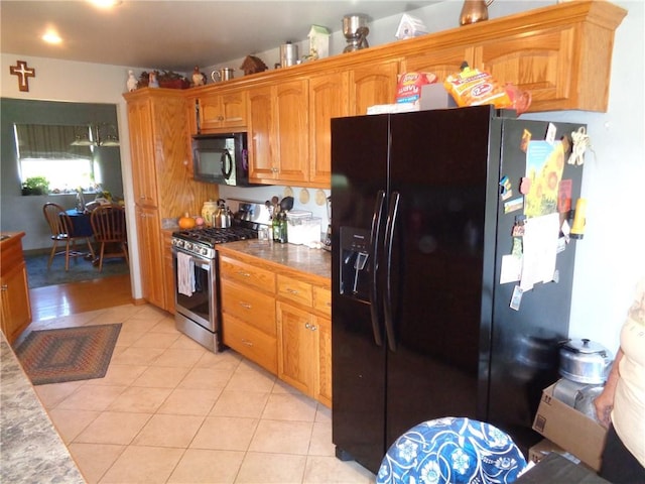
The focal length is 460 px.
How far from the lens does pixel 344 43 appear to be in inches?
125

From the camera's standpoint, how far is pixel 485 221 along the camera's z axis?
1.66 m

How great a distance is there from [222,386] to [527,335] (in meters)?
2.10

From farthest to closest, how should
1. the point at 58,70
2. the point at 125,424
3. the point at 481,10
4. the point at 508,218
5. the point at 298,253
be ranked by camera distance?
the point at 58,70 > the point at 298,253 > the point at 125,424 > the point at 481,10 > the point at 508,218

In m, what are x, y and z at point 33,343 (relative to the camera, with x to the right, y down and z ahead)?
(-2.48, 0.87, 3.98)

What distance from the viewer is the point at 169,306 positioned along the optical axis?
454 cm

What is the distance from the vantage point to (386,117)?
1.95m

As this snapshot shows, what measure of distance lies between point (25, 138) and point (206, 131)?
4.99 meters

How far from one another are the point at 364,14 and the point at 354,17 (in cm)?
11

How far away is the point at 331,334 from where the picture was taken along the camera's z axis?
8.56 feet

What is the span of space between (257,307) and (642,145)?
7.81 ft

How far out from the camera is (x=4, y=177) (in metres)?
7.31

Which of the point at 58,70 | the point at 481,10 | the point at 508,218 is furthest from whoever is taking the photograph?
the point at 58,70

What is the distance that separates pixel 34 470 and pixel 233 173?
9.76ft

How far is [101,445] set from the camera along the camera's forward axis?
8.48 ft

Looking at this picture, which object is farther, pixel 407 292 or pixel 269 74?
pixel 269 74

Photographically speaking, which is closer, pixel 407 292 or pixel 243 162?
pixel 407 292

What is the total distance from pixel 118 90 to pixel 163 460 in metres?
3.60

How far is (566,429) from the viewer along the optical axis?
6.28 feet

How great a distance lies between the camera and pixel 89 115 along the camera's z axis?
7875 mm

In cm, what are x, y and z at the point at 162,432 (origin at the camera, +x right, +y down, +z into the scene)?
(-93, 111, 271)

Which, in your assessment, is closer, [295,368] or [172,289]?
[295,368]

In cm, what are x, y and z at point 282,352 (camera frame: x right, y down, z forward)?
(-26, 73, 308)
